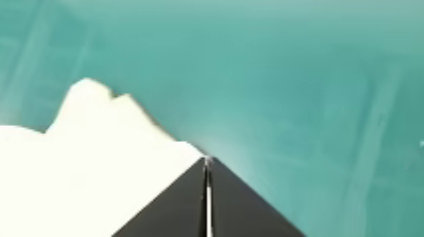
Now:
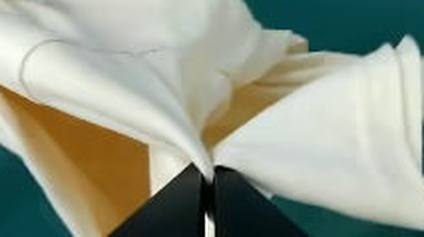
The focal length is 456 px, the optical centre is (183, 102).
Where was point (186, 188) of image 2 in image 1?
on the gripper
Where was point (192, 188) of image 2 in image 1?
on the gripper
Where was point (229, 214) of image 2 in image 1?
on the gripper
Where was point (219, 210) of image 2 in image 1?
on the gripper
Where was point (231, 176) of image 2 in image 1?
on the gripper
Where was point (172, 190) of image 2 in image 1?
on the gripper
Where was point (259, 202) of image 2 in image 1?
on the gripper
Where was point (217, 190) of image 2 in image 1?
on the gripper
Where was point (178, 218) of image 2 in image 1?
on the gripper
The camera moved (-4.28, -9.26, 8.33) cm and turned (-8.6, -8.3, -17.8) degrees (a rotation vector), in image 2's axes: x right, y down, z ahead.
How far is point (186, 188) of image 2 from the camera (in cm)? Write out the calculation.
Match in image 1: it moves with the camera, so can't triangulate
Depth ≈ 13.7 cm
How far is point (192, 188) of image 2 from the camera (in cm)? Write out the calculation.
Match in image 1: it moves with the camera, so can't triangulate
Depth ≈ 13.6 cm
